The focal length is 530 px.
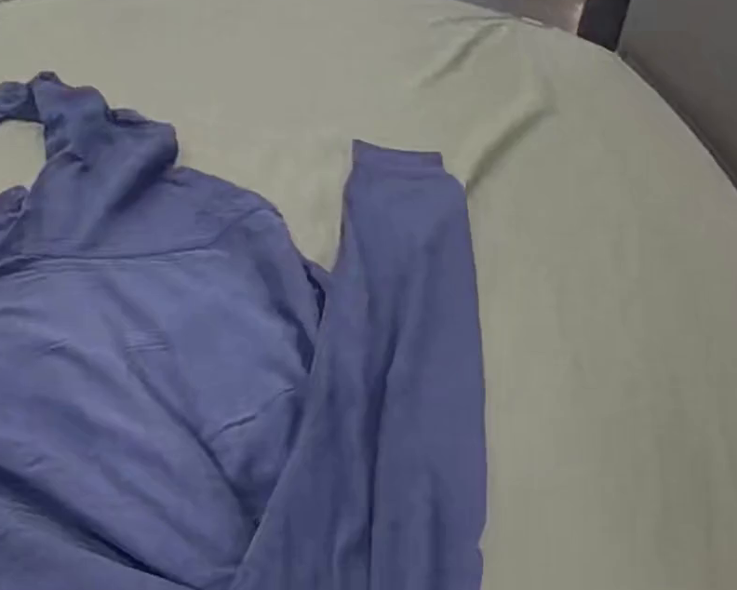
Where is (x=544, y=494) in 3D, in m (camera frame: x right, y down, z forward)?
(0.100, 0.104, 0.267)

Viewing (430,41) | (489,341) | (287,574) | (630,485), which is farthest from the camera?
(430,41)

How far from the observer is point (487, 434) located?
288 mm

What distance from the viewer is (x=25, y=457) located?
0.709 feet

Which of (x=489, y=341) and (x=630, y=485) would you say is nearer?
(x=630, y=485)

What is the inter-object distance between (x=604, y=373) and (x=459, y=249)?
0.448ft

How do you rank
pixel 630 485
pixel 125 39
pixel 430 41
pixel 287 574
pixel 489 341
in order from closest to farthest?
pixel 287 574
pixel 630 485
pixel 489 341
pixel 125 39
pixel 430 41

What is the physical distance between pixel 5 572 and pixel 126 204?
0.281m

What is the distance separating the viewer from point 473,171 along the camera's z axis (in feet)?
1.643

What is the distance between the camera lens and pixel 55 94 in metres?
0.456

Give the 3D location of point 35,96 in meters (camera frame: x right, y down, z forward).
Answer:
(-0.331, -0.224, 0.459)

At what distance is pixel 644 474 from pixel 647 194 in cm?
39.3

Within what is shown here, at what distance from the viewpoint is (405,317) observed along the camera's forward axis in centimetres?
33.0

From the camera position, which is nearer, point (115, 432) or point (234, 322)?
point (115, 432)

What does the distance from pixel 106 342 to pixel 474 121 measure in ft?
1.553

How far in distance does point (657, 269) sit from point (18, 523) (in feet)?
1.734

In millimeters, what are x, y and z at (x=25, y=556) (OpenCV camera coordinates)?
(-153, 116, 182)

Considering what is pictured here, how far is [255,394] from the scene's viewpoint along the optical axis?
27.1 cm

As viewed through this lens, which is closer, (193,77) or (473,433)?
(473,433)

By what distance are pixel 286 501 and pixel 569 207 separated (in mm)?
398

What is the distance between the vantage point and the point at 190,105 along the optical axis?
51.0 centimetres

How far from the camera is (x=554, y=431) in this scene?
0.986 ft

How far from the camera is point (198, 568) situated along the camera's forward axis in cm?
20.1
